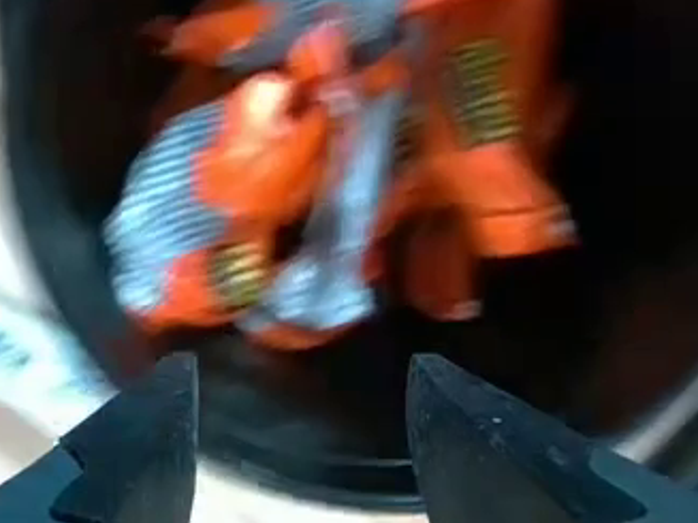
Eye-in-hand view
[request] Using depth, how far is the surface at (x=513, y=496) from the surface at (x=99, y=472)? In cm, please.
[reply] 4.3
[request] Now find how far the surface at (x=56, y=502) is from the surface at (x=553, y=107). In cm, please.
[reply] 17.0
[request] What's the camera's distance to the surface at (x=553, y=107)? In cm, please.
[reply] 19.5
